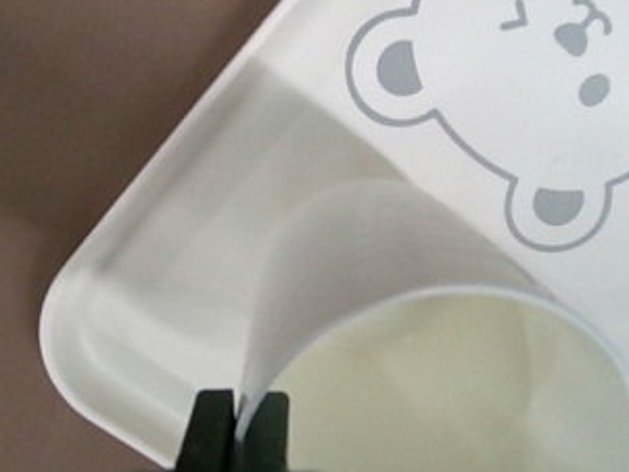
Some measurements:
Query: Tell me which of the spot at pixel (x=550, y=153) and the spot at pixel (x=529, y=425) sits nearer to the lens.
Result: The spot at pixel (x=529, y=425)
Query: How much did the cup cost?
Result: I can't tell the cup's price from the photo.
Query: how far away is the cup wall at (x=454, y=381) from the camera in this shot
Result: Around 21.6 centimeters
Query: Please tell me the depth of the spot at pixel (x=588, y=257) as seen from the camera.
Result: Around 24.4 centimeters
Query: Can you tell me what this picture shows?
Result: A dark two-fingered gripper is at the rim of a pale cup over a white tray, next to a white surface with grey cartoon bear-like faces, all against a brown background.
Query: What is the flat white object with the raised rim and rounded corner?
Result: It looks like a white tray.
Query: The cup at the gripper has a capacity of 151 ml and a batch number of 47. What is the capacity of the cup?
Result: 151 ml
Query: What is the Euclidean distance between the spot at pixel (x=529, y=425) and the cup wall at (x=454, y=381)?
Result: Around 2.8 centimeters
